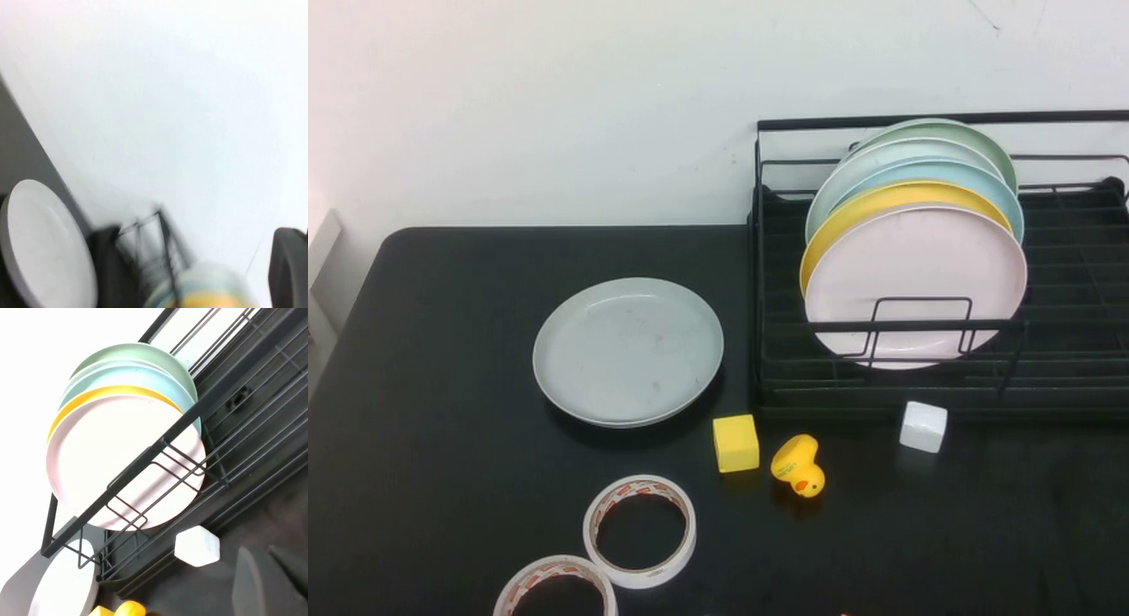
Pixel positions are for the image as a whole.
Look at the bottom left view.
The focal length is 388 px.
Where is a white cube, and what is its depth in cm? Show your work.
Location: (198, 546)
Edges: (174, 546), (219, 546)
Span in pixels = 219 − 174 = 45 px
Real span ≈ 4.9 cm
Depth = focal length × real span ÷ span in pixels = 388 × 4.9 ÷ 45 = 42.2 cm
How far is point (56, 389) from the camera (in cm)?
67.2
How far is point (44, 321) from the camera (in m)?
0.606
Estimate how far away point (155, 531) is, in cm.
50.7
